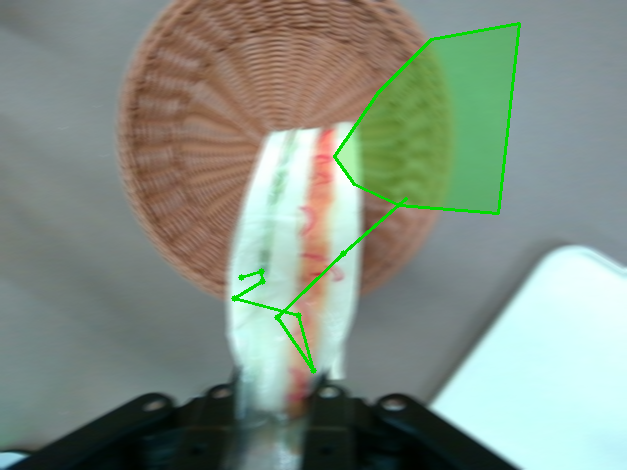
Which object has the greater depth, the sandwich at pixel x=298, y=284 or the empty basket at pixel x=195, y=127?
empty basket
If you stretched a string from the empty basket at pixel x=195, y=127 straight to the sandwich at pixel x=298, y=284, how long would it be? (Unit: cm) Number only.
29.3
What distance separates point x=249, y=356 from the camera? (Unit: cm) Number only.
12.7
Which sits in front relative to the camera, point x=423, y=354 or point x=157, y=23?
point x=157, y=23
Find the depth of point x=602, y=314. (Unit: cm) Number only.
36.6
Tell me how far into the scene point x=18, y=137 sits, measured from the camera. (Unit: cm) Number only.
41.4
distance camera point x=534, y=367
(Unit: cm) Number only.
38.7
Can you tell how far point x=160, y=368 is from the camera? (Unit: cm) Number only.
45.3
